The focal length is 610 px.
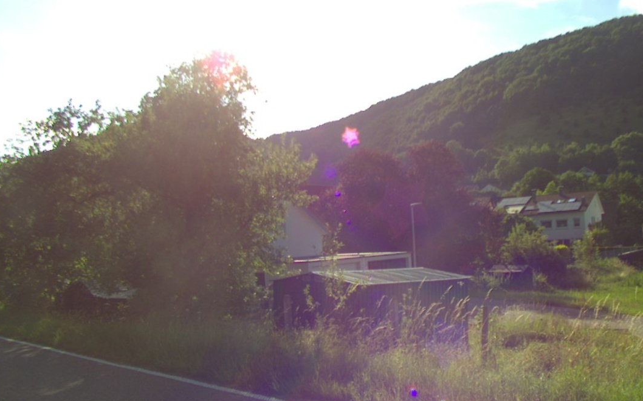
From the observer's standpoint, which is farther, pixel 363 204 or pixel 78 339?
pixel 363 204

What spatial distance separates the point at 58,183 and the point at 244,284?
9.59 metres

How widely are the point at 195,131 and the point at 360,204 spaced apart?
30.7 m

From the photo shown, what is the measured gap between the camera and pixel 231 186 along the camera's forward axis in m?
12.6

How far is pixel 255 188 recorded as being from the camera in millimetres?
11881

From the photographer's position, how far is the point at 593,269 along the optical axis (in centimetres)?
5168

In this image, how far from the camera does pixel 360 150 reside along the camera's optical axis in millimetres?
43131

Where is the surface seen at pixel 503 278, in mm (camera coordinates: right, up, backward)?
(12180, -5058, -39650)

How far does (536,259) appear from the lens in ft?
146

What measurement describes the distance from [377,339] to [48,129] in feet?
43.3

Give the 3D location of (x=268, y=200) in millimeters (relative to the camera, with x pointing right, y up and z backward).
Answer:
(-987, -8, -11500)

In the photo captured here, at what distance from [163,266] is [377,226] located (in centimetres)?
2713

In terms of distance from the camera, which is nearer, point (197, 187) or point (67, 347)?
point (67, 347)

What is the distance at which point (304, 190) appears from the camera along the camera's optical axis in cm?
1270

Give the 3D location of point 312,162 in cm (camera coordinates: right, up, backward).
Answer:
(-18, 79, -1305)

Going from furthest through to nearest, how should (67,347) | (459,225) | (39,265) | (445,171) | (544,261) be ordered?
1. (544,261)
2. (445,171)
3. (459,225)
4. (39,265)
5. (67,347)

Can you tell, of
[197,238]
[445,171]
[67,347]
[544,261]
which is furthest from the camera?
[544,261]

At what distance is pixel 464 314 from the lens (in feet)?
38.4

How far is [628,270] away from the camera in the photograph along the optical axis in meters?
49.8

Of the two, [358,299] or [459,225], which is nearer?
[358,299]

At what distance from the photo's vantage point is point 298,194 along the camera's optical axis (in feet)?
41.6

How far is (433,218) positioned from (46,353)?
99.8 feet

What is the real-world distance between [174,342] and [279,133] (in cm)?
487
